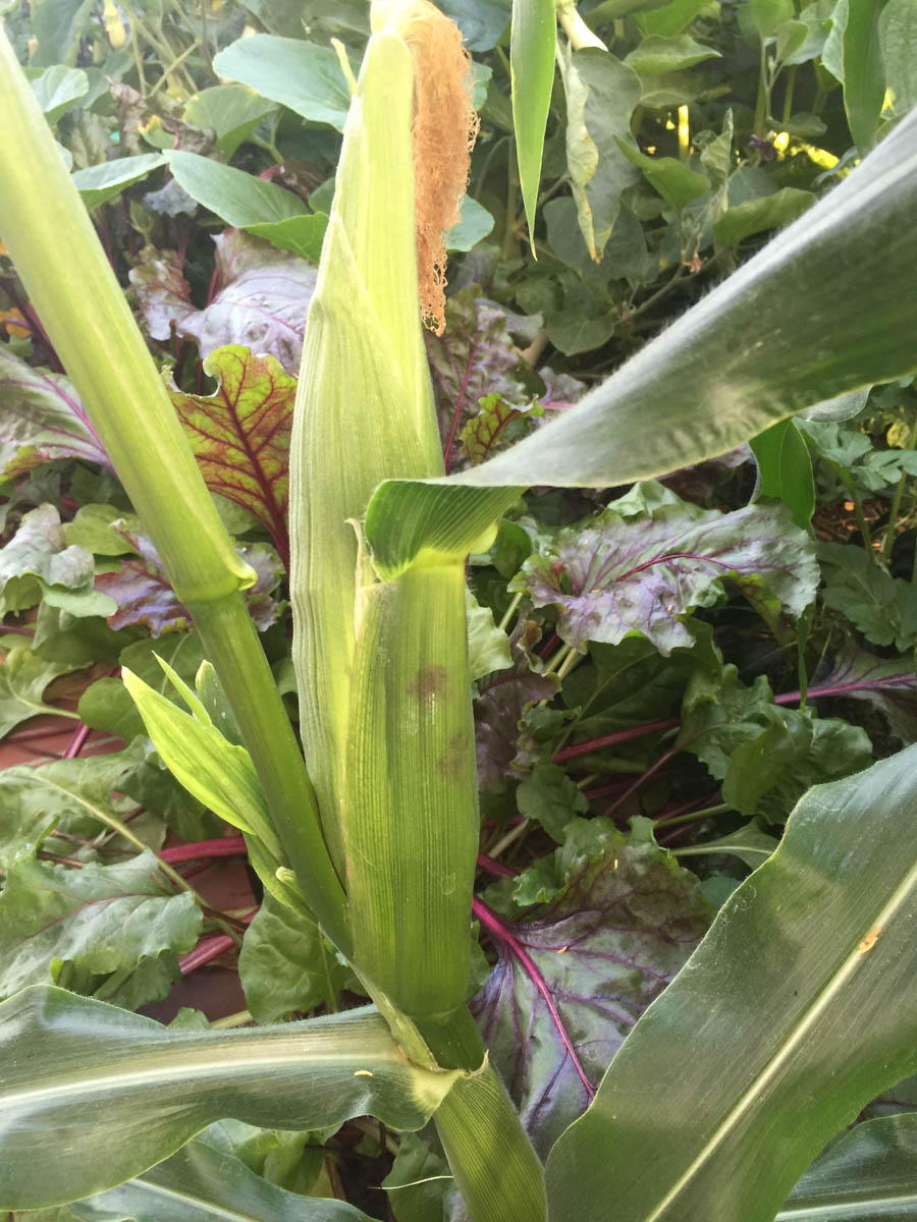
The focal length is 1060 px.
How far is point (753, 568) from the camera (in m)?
0.415
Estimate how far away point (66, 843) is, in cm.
49.5
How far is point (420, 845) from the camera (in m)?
0.254
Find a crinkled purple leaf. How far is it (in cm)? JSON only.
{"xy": [583, 976], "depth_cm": 37.1}
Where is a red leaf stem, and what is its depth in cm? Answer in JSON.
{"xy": [532, 974], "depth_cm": 38.0}
